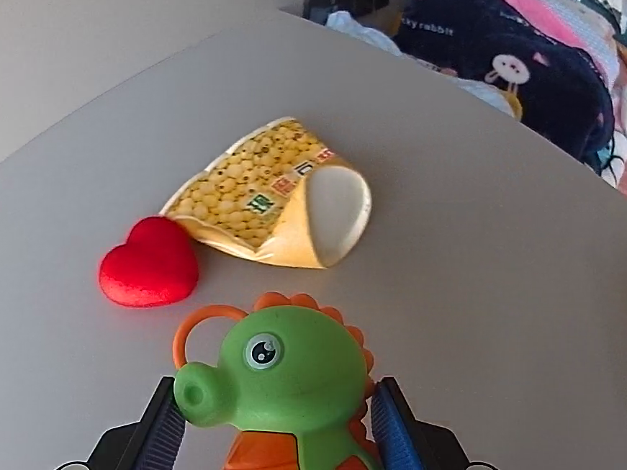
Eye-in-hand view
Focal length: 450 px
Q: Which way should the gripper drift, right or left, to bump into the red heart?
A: left
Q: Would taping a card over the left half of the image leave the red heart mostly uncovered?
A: no
